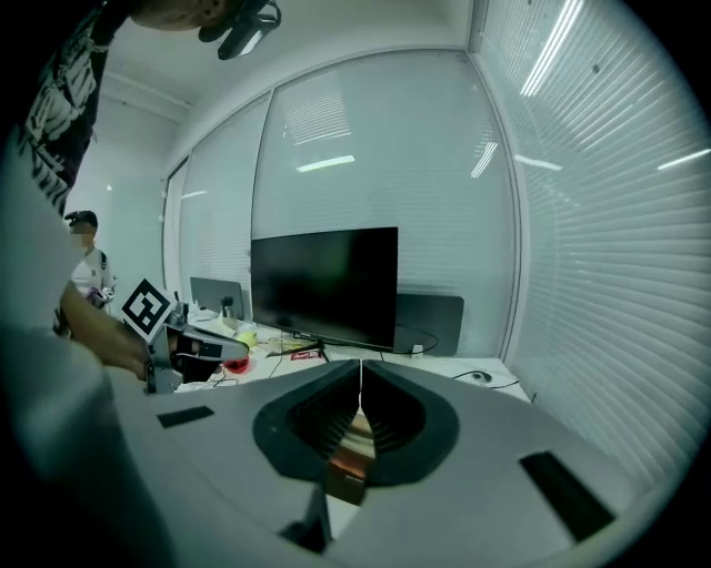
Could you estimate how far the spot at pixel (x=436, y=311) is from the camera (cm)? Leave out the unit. 51.2
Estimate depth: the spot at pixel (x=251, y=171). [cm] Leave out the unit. 75.3
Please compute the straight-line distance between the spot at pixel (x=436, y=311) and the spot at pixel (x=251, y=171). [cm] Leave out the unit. 114.0
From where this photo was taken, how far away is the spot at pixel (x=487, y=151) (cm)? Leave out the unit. 43.9
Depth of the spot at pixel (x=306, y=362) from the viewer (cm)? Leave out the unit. 53.7
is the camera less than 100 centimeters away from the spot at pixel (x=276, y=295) yes
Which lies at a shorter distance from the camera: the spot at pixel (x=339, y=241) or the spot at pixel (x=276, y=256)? spot at pixel (x=339, y=241)
